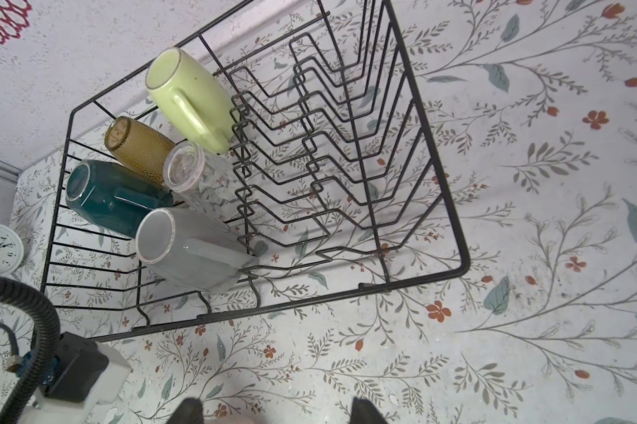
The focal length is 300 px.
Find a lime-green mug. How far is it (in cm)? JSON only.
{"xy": [187, 93], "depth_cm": 35.9}
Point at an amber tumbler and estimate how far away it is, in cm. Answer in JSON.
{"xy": [136, 143], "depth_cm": 41.8}
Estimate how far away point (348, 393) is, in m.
0.303
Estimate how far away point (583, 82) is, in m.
0.279
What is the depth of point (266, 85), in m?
0.460
